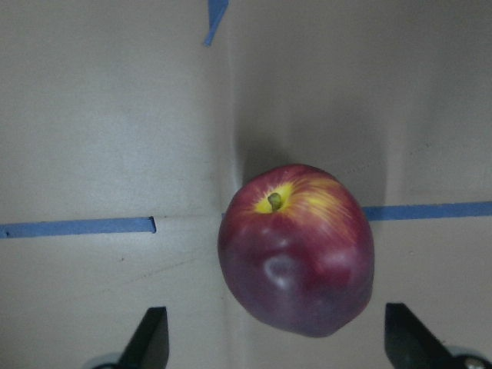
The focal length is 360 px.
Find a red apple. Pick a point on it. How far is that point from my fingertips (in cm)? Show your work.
Where the fingertips would meet: pixel (273, 313), depth ≈ 16.0 cm
Red apple: pixel (296, 247), depth ≈ 15.0 cm
Forward = object depth - fingertip depth = 15.0 - 16.0 = -1.0 cm
Right of the fingertips ≈ 0.9 cm
Down from the fingertips ≈ -3.1 cm
Total distance = √(forward² + right² + down²) = √((-1.0)² + 0.9² + (-3.1)²) = 3.4 cm
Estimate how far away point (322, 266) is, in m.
0.151
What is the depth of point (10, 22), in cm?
17.2
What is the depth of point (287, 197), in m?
0.159
